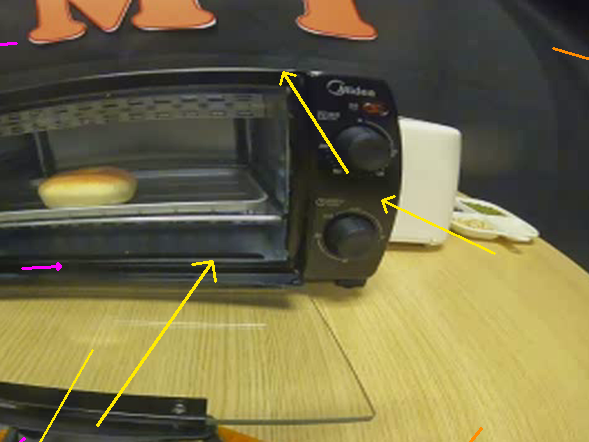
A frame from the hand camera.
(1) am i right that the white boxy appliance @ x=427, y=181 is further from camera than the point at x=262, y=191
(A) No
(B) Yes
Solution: B
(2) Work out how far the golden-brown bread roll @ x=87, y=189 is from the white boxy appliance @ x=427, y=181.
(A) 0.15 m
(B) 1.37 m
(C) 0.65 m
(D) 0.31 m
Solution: D
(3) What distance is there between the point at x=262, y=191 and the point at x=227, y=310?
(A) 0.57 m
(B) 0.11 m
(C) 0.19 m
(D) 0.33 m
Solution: B
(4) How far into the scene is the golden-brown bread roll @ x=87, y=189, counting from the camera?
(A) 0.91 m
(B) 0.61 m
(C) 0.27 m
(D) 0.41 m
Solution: C
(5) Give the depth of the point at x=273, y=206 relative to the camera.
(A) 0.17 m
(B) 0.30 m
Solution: B
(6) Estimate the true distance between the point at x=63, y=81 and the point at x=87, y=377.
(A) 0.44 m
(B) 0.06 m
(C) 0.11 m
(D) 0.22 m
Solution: D
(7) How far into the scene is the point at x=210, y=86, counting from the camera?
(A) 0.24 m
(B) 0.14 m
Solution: A
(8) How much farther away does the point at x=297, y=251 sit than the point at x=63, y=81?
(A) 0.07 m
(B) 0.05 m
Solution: A
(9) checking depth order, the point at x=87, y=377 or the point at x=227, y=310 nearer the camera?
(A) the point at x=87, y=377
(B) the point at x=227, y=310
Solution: A
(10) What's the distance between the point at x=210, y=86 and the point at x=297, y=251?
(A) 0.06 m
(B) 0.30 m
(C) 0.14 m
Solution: C
